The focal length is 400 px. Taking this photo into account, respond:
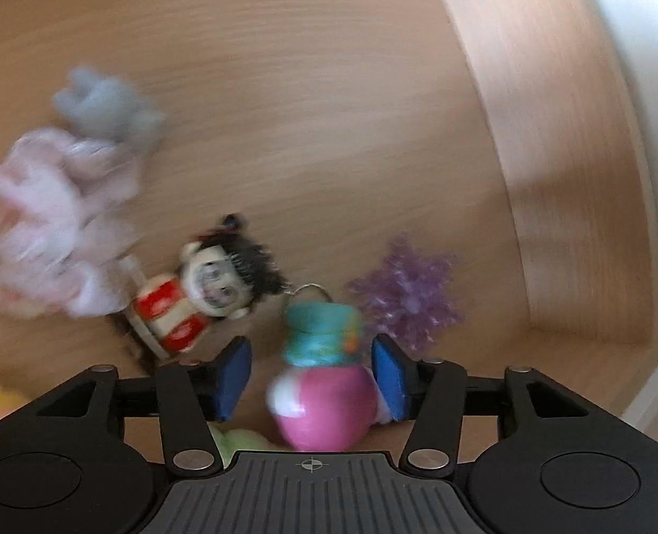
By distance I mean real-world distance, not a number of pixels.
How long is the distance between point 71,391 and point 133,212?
0.266 ft

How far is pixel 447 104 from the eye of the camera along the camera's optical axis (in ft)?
0.62

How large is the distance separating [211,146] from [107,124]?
0.04 meters

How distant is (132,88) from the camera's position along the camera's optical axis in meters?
0.13

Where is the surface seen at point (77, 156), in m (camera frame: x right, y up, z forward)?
(-0.084, 0.036, 0.109)

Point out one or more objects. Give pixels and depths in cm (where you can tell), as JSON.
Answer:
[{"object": "black-haired doll keychain", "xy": [203, 291], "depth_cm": 13.1}, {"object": "open wooden drawer", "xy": [549, 121]}]

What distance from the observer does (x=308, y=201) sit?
16.3cm

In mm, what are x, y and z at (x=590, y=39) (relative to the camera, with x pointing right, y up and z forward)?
(129, 108, 136)

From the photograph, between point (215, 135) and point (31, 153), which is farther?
point (215, 135)

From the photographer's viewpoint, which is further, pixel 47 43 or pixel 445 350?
pixel 445 350

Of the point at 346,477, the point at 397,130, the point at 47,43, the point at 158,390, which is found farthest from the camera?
the point at 397,130

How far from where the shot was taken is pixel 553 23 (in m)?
0.15

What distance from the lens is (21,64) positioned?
0.361ft

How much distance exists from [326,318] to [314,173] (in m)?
0.06

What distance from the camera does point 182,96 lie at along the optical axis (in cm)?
14.0

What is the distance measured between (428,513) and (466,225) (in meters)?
0.17

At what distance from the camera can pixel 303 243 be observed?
0.538 ft

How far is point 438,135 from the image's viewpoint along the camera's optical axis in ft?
0.62
